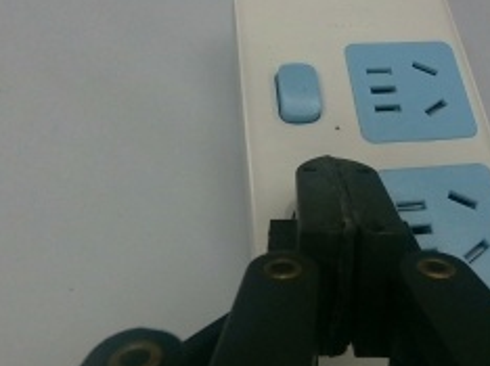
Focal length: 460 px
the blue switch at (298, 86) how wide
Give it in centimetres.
It's about 1.2 cm across.
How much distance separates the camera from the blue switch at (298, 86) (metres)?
I'd say 0.125 m.
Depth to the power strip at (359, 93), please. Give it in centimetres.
About 12.9 cm.
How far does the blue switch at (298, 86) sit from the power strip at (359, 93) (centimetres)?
approx 1.8 cm
